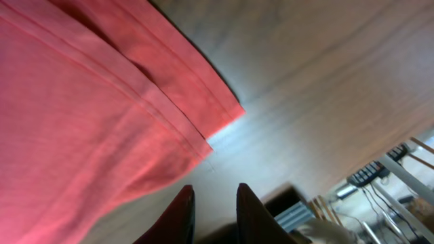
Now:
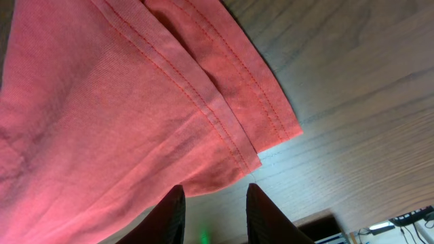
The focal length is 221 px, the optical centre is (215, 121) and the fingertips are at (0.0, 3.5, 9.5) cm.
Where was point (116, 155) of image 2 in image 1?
[52, 165]
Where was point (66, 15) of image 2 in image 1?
out of view
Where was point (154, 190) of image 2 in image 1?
[104, 194]
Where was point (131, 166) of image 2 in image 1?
[73, 173]
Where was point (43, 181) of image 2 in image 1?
out of view
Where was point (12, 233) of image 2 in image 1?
out of view
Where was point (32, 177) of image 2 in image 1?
out of view
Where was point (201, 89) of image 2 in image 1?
[133, 82]
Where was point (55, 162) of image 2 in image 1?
out of view
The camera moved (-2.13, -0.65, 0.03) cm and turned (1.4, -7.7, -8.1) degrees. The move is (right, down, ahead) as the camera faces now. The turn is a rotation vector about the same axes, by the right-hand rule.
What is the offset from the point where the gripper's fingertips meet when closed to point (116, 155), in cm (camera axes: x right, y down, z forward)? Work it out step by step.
Same point in image 1: (52, 165)
Lens distortion: small
Without the rotation = (52, 165) rotated by (-1.4, 7.7, 8.1) degrees = (89, 147)
Shift in x = 89 − 116 = -27 px
Pixels from centre = 89 − 215 = -126 px
Depth = (focal length × move right − pixels from centre × move ahead) ÷ shift = (221 × (-2.13) − (-126) × 0.03) ÷ (-27) = (-470.73 − (-3.78)) ÷ (-27) = -466.95 ÷ (-27) = 17.3 cm
Right of the camera = (x − centre x) × depth ÷ focal length = (116 − 215) × 17.3 ÷ 221 = -7.7 cm
Down from the camera = (y − centre y) × depth ÷ focal length = (155 − 121) × 17.3 ÷ 221 = 2.7 cm
From the fingertips = (right, down, depth) − fingertips = (-7.7, 2.7, 17.3) − (0.0, 3.5, 9.5) = (-7.7, -0.8, 7.8) cm
Would closing now pinch that exact spot? no
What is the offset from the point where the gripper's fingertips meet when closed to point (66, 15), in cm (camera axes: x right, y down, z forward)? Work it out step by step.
Same point in image 1: out of view, so can't triangulate
Depth by eye ≈ 12.4 cm
Right of the camera = (x − centre x) × depth ÷ focal length = (66 − 215) × 12.4 ÷ 221 = -8.4 cm
Down from the camera = (y − centre y) × depth ÷ focal length = (15 − 121) × 12.4 ÷ 221 = -5.9 cm
From the fingertips = (right, down, depth) − fingertips = (-8.4, -5.9, 12.4) − (0.0, 3.5, 9.5) = (-8.4, -9.4, 2.9) cm
Would closing now pinch that exact spot? no
